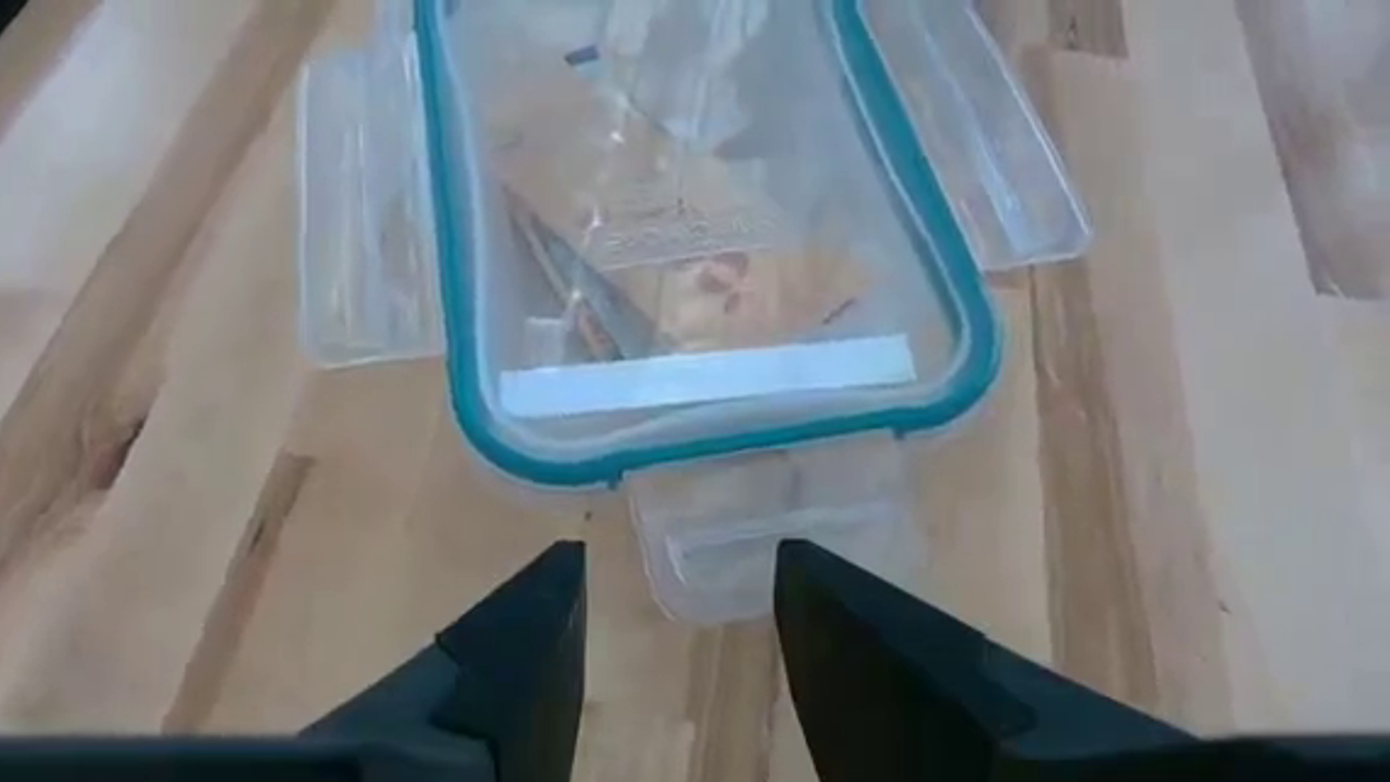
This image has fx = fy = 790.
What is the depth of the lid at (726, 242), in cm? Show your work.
Real size ≈ 26.8 cm
Endpoints: (305, 242), (1084, 242)
Apparent size = 1084 − 305 = 779 px
Depth = focal length × real size ÷ apparent size = 790 × 26.8 ÷ 779 = 27.2 cm
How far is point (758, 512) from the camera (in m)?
0.224
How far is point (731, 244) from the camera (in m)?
0.261
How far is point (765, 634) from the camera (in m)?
0.208
